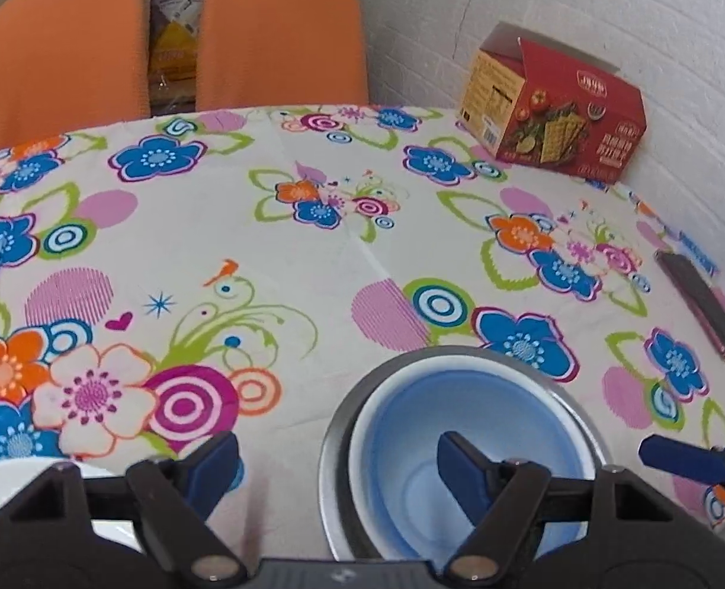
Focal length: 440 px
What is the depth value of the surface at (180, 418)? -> 8.1 inches
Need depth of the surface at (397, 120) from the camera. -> 20.9 inches
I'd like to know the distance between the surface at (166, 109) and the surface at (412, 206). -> 33.9 inches
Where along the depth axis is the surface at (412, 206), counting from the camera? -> 15.3 inches
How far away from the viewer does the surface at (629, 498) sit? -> 3.0 inches
